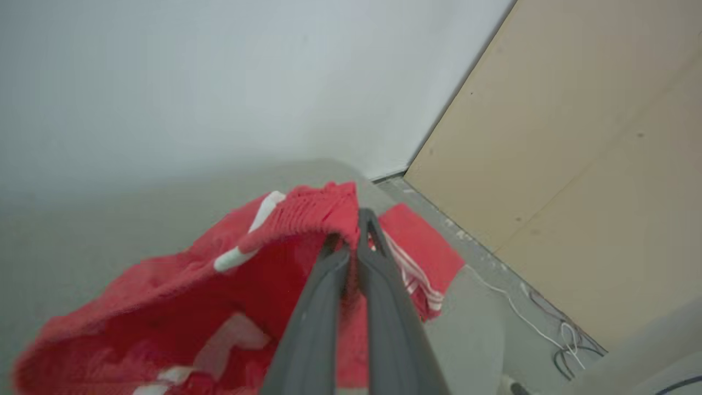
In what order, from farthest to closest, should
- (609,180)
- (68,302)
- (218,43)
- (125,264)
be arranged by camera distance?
(609,180)
(218,43)
(125,264)
(68,302)

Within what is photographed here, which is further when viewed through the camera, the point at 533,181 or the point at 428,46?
the point at 533,181

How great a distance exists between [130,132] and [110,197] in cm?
12.6

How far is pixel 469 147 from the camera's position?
41.60 inches

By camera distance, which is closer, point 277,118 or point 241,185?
point 241,185

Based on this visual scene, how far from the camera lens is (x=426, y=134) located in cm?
119.7

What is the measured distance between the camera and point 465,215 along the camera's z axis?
1127 mm

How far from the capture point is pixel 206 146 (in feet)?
1.649

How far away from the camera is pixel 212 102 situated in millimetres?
453

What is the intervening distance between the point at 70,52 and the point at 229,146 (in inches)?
10.57

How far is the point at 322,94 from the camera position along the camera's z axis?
61.6 centimetres

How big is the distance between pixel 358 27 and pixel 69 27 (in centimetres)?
46.8

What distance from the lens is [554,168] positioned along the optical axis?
33.63 inches

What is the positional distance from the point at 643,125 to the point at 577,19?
1.157 feet

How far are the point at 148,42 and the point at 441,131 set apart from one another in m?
1.044

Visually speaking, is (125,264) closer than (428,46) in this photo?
Yes

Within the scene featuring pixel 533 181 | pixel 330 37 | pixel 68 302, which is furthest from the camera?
pixel 533 181

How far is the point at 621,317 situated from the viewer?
0.788 meters

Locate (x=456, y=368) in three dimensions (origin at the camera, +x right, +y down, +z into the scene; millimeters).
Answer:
(140, 210, 347)

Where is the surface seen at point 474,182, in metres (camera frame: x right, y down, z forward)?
(0.498, -0.108, 1.071)

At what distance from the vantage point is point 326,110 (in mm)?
662

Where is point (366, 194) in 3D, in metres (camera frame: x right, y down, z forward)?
(0.031, -0.031, 0.540)

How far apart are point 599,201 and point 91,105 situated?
3.902 feet
